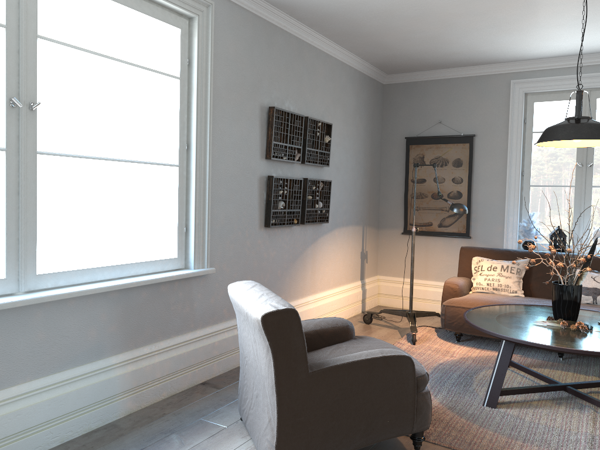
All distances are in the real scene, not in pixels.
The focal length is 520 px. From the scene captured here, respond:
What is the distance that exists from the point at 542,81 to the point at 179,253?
4131 millimetres

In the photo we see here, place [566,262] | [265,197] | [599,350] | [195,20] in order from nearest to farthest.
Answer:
[599,350] → [195,20] → [265,197] → [566,262]

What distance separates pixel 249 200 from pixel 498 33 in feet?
8.61

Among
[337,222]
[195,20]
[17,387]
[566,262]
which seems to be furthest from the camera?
[337,222]

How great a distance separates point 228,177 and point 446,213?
301 cm

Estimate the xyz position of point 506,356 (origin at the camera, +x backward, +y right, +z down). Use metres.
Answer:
(-3.22, 1.28, 0.83)

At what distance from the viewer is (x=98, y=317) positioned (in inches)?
111

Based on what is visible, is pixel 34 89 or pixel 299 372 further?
pixel 34 89

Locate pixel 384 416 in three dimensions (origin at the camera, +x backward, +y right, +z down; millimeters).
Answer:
(-2422, 395, 910)

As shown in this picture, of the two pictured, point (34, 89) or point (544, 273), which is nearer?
point (34, 89)

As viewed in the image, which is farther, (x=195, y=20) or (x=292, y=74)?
(x=292, y=74)

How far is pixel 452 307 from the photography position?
15.0ft

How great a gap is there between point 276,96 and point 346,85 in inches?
53.0

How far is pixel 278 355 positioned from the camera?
88.6 inches

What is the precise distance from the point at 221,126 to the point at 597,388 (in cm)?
317

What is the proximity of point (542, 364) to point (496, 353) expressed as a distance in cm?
37

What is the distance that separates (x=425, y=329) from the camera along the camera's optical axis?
500 centimetres

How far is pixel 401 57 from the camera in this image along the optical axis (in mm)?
5327

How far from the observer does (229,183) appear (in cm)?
376

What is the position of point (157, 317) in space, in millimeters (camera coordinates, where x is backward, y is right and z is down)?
(-3208, -881, 594)

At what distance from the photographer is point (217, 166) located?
3637 mm

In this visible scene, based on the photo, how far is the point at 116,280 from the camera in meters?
2.93

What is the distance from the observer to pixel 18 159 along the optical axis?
2446mm
